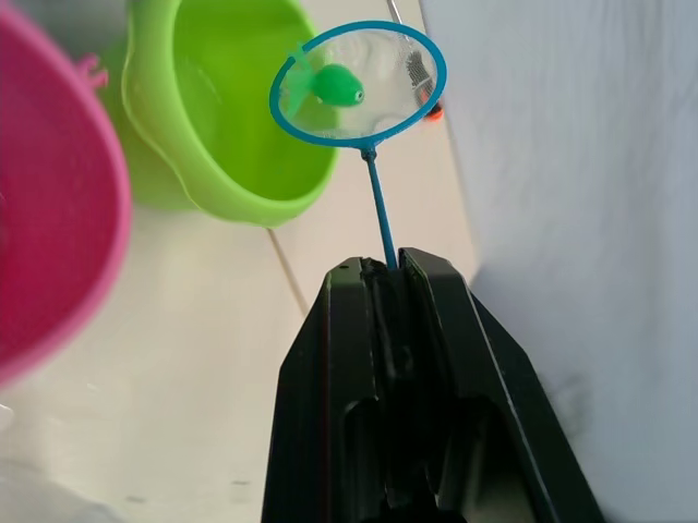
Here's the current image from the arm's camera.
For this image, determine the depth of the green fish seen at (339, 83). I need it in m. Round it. 0.18 m
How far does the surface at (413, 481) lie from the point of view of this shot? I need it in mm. 65 mm
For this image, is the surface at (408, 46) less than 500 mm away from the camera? yes
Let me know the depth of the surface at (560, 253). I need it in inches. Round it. 25 in
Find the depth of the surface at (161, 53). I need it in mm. 160 mm
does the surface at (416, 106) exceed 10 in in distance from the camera no
